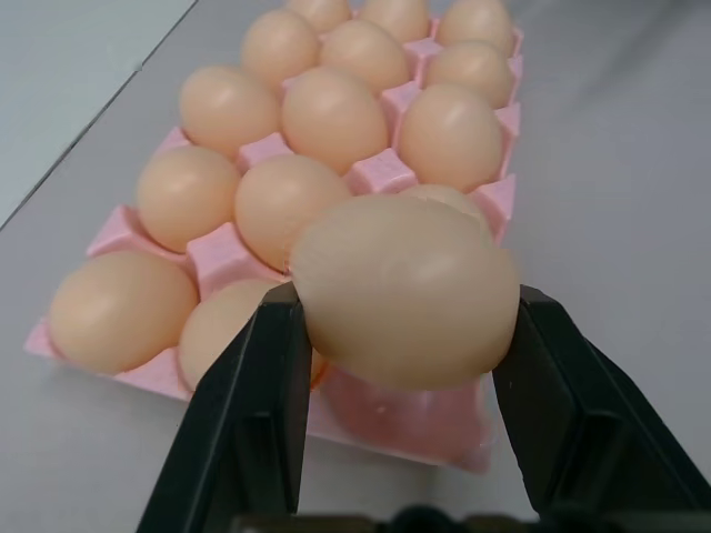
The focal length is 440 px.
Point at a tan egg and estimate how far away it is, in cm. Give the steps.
Location: (122, 310)
Endpoints: (91, 368), (148, 254)
Size in pixels = √((148 − 91)² + (368 − 254)²) = 127 px
Actual size ≈ 3.6 cm
Depth = focal length × actual size / size in pixels = 440 × 3.6 / 127 = 12.5 cm
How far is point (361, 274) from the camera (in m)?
0.076
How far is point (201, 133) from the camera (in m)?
0.167
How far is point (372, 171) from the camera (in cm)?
15.5
